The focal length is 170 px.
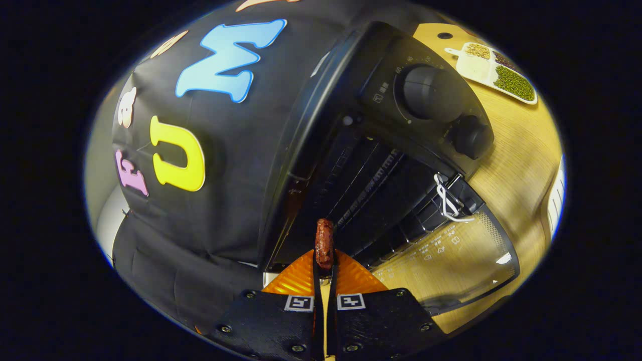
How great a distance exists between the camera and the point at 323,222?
5.09 inches

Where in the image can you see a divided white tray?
[494, 70]

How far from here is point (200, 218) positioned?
1.817ft

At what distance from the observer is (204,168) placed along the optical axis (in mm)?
435

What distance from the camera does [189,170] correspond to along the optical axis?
0.42m

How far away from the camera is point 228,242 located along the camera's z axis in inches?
24.41

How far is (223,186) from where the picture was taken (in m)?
0.50

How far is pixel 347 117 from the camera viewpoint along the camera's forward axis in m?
0.07

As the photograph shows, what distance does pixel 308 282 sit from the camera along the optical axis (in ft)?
0.27

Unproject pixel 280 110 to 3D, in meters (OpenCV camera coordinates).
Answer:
(-0.111, -0.223, 0.380)

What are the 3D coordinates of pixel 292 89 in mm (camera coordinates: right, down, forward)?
(-77, -274, 341)

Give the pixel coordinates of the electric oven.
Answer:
(381, 150)

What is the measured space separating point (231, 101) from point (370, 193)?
0.42m

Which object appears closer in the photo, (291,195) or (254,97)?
(291,195)

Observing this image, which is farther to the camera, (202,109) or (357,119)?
(202,109)

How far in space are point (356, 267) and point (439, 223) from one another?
94 mm

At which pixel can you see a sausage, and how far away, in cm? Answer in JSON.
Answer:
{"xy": [324, 243], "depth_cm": 11.2}

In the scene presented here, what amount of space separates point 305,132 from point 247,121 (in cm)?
39.2

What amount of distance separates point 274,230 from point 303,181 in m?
0.07

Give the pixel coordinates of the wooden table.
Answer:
(521, 150)

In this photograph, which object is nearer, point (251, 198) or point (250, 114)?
point (250, 114)
